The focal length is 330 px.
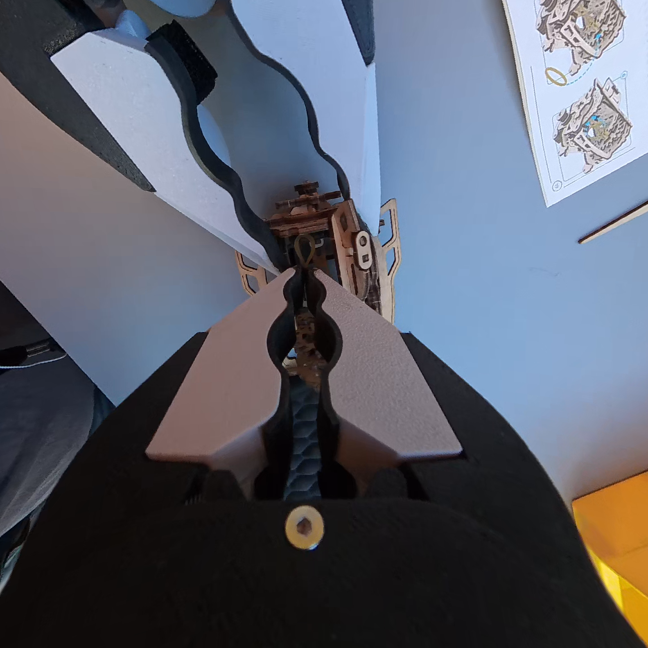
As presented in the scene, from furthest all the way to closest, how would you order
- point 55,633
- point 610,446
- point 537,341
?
point 610,446 → point 537,341 → point 55,633

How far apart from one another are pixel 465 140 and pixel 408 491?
19.8 centimetres

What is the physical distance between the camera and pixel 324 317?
103mm

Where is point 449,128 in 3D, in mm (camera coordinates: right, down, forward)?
(71, -114, 184)

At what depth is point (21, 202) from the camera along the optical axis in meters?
0.167

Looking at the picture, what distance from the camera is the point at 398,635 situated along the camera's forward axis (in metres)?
0.044

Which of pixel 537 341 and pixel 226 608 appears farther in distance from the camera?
pixel 537 341

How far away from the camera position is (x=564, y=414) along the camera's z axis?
0.294m

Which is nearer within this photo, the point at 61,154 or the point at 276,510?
the point at 276,510

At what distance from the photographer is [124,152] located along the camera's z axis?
0.095 meters

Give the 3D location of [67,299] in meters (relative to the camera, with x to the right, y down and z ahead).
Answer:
(-0.157, -0.017, 0.194)

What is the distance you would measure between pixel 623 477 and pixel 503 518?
0.395 meters

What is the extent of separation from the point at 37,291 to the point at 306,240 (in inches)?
6.85

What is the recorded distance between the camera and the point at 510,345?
25.6 cm

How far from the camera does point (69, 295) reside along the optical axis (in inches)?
7.58

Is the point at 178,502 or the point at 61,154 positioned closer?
the point at 178,502

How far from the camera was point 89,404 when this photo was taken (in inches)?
12.87

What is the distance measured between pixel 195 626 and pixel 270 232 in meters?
0.121

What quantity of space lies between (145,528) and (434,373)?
0.218 feet

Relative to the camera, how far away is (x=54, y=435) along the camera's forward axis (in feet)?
0.933

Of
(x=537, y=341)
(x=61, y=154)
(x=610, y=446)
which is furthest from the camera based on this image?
(x=610, y=446)

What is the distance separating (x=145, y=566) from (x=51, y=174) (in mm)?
203

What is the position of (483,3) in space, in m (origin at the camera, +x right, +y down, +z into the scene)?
(0.082, -0.166, 0.160)
